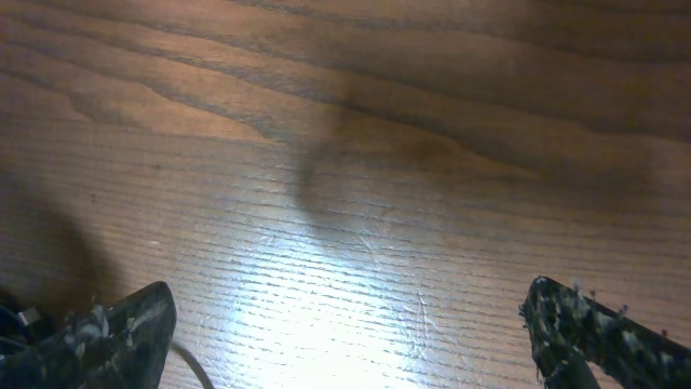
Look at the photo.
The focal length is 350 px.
Relative to the camera, is the spot at 203,245 farther off than the spot at 577,354?
yep
Please compute the straight-line distance between the spot at 678,193 and the spot at 321,291.
about 0.142 meters
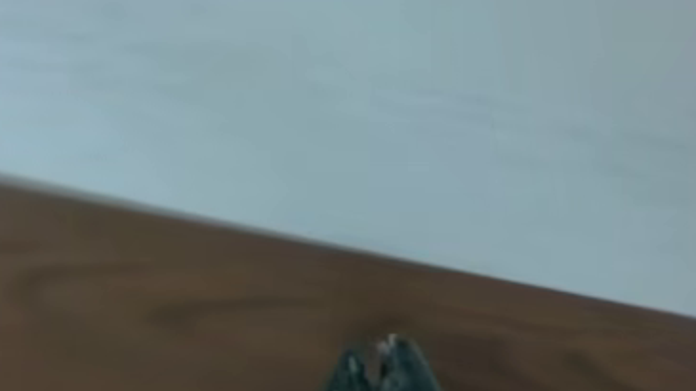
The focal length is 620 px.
Relative to the camera, is the spot at 645,269 farther off than the spot at 574,82?
yep
Please compute the straight-line distance between the spot at 206,100 and the spot at 645,269.
about 0.366 meters
